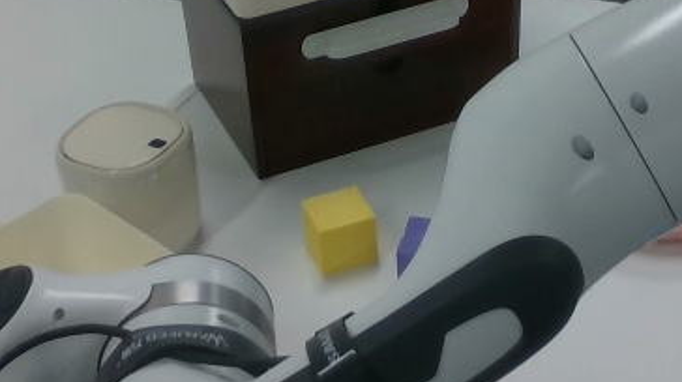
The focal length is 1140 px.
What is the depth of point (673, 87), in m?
0.51
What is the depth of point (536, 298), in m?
0.51
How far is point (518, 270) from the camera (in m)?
0.50
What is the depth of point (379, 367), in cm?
50.3
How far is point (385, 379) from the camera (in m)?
0.50
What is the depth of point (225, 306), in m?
0.59
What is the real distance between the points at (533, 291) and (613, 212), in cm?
5.6
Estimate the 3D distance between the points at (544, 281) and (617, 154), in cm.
6.7
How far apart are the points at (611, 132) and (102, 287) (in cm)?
27.3
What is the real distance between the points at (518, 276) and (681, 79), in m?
0.12
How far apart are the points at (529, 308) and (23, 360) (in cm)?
25.4
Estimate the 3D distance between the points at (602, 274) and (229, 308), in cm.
18.9
